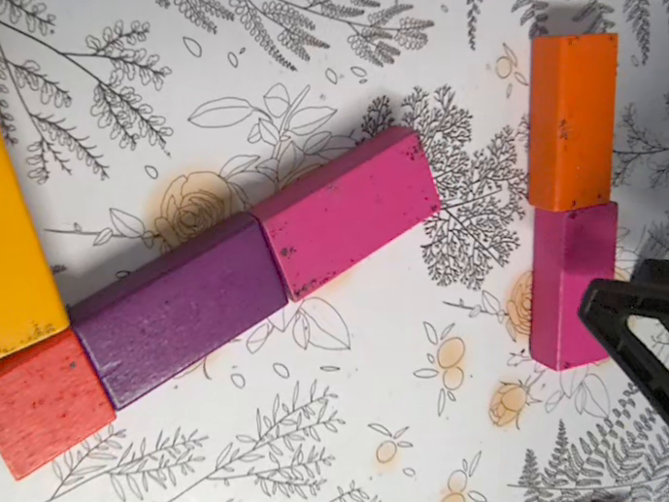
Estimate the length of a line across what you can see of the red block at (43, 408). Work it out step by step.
Real span ≈ 3.0 cm
Endpoints: (15, 354), (65, 451)
Apparent span = √((65 - 15)² + (451 - 354)²) = 109 px
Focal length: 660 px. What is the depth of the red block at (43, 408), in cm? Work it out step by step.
Depth = focal length · real span / apparent span = 660 · 3.0 / 109 = 18.2 cm
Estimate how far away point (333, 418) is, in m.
0.234
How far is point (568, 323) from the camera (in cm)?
25.2
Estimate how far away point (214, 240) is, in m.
0.197
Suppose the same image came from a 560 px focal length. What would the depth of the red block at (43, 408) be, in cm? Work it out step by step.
Depth = focal length · real span / apparent span = 560 · 3.0 / 109 = 15.4 cm
